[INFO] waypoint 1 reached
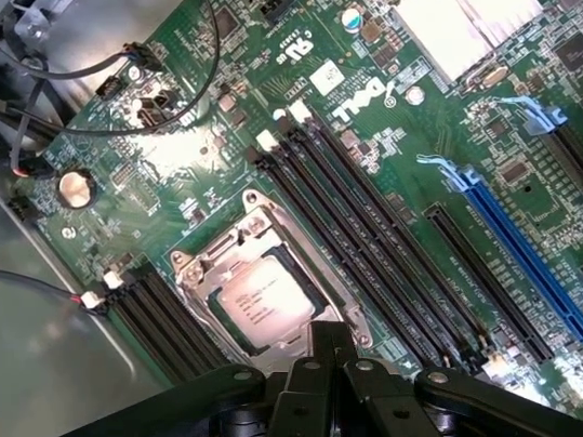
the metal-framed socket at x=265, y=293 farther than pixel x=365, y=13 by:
0.030 metres
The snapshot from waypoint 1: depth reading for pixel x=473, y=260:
0.194 metres
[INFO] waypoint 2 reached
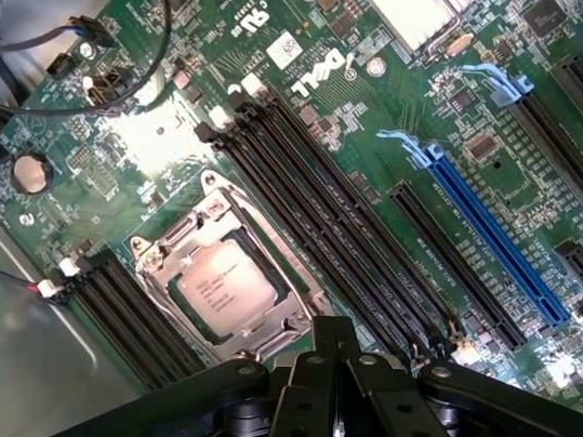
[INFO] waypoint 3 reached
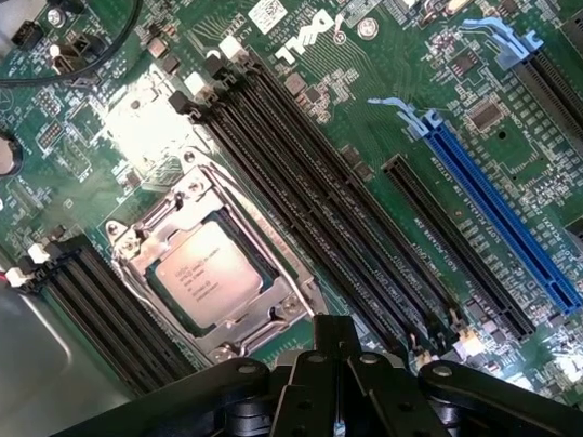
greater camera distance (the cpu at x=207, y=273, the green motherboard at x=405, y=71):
the cpu
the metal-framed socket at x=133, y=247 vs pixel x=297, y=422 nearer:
pixel x=297, y=422
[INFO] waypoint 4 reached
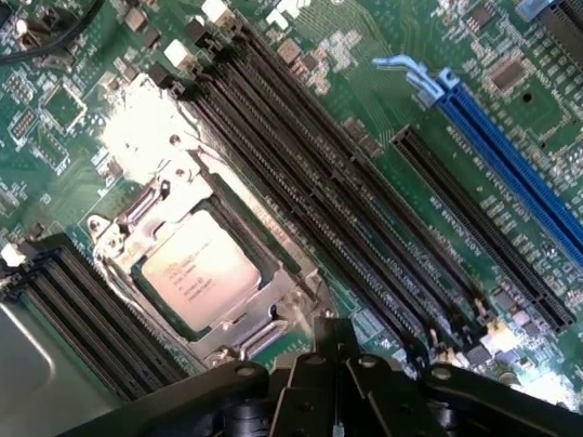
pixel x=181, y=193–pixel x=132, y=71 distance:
0.053 metres
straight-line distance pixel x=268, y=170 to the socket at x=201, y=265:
0.048 metres
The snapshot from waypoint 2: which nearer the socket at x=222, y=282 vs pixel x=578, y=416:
pixel x=578, y=416
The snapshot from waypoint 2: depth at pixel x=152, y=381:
0.243 metres
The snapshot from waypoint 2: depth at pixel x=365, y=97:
0.186 metres
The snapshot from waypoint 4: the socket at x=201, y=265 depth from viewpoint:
0.175 metres
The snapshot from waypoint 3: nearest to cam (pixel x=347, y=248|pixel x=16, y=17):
pixel x=347, y=248
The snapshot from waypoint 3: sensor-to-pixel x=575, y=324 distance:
0.172 metres
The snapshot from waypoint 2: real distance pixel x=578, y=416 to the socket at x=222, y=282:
0.158 metres
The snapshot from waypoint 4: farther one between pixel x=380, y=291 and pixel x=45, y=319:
pixel x=45, y=319
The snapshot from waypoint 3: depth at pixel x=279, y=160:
0.182 metres
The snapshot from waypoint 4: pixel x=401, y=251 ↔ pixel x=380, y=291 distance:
0.019 metres
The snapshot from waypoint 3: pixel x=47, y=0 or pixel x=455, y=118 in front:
pixel x=455, y=118
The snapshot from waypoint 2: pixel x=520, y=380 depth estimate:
0.198 metres
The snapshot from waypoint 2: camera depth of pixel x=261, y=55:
0.192 metres
